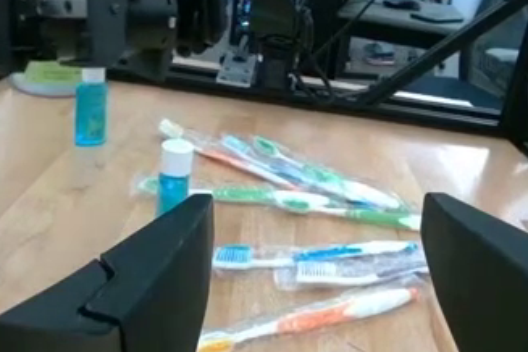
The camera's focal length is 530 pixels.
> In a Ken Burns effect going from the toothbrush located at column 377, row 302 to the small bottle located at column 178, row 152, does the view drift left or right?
Left.
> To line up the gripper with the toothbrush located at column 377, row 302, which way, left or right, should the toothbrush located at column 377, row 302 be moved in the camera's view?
Left.
